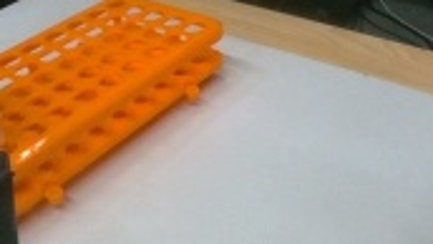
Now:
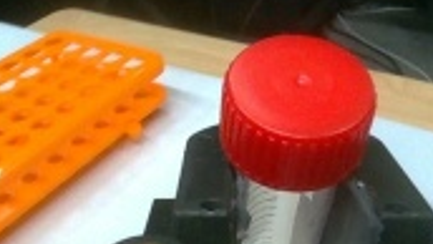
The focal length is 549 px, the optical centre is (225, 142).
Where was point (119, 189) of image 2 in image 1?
[179, 146]
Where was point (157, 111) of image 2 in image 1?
[213, 76]
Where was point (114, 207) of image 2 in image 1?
[174, 162]
